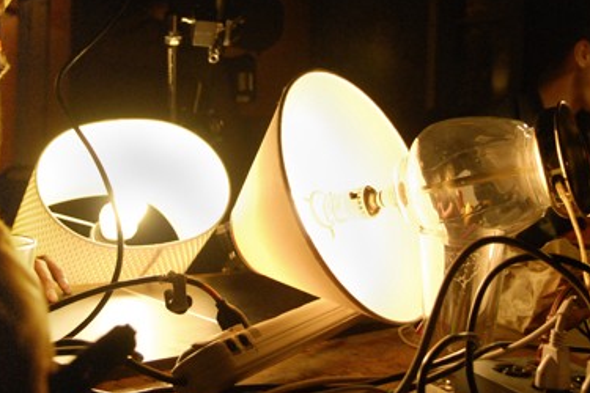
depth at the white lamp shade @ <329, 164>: 877 mm
